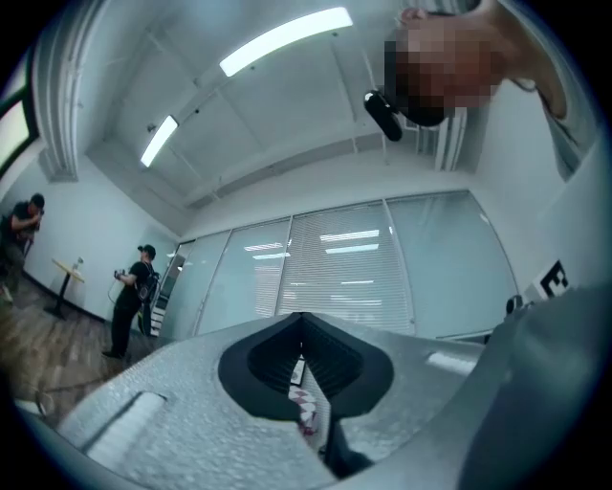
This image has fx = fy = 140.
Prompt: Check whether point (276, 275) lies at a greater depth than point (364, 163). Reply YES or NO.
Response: NO

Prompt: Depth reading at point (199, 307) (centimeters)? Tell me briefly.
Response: Looks like 162 cm.

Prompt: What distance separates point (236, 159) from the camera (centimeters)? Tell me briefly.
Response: 229 cm from the camera.

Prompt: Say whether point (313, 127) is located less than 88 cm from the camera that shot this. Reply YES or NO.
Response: NO

